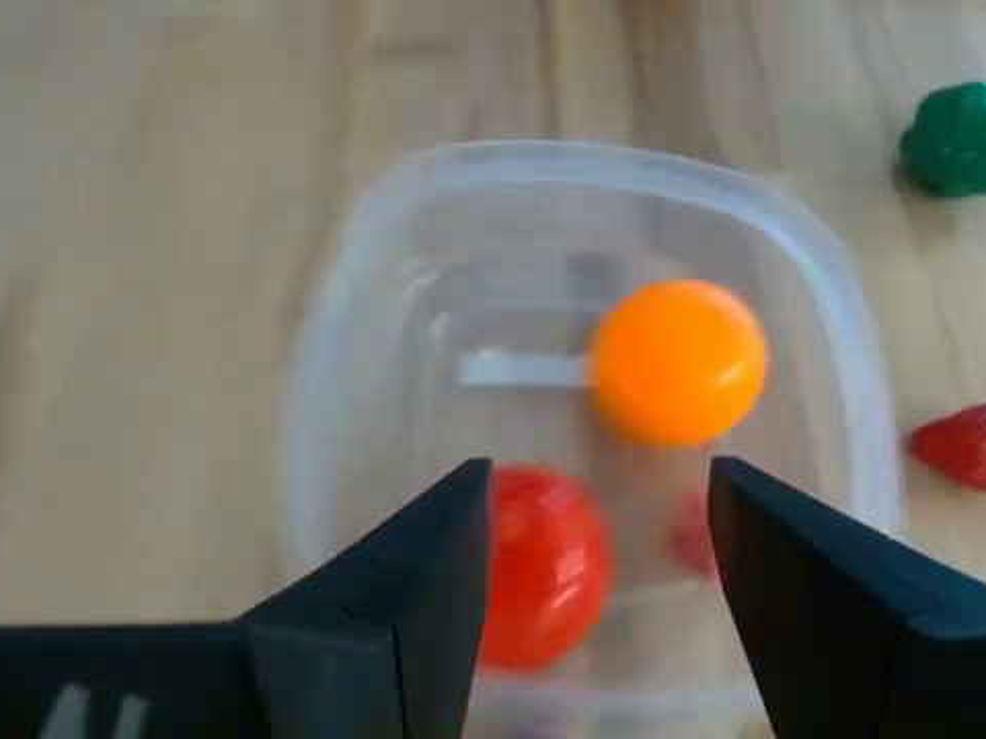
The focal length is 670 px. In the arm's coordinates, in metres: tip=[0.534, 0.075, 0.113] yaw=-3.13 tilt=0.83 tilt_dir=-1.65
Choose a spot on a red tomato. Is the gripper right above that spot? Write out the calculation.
Red tomato: pixel (539, 565)
Where the gripper would land: (562, 565)
Error right in the image ≈ -0.006 m
Error up in the image ≈ 0.000 m
Image right, in the arm's axes = (cos(yaw), sin(yaw)) = (cos(-3.13), sin(-3.13)) = (-1.000, -0.012)
Image up, in the arm's axes = (-sin(yaw), cos(yaw)) = (0.012, -1.000)
Move = error right · image right + error up · image up = -0.006 · (-1.000, -0.012) + 0.000 · (0.012, -1.000) = (0.006, 0.000) m
Target = tip + move = (0.534, 0.075) + (0.006, 0.000) = (0.540, 0.075) m
Length of the move = √(0.006² + 0.000²) = 0.006 m
Lined up (within 0.02 m)? 0.006 < 0.02, so yes
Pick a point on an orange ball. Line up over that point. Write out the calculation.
Orange ball: pixel (678, 364)
Where the gripper would land: (562, 565)
Error right in the image ≈ 0.036 m
Error up in the image ≈ 0.061 m
Image right, in the arm's axes = (cos(yaw), sin(yaw)) = (cos(-3.13), sin(-3.13)) = (-1.000, -0.012)
Image up, in the arm's axes = (-sin(yaw), cos(yaw)) = (0.012, -1.000)
Move = error right · image right + error up · image up = 0.036 · (-1.000, -0.012) + 0.061 · (0.012, -1.000) = (-0.035, -0.061) m
Target = tip + move = (0.534, 0.075) + (-0.035, -0.061) = (0.499, 0.014) m
Length of the move = √((-0.035)² + (-0.061)²) = 0.070 m
Already lined up (within 0.02 m)? 0.070 ≥ 0.02, so no
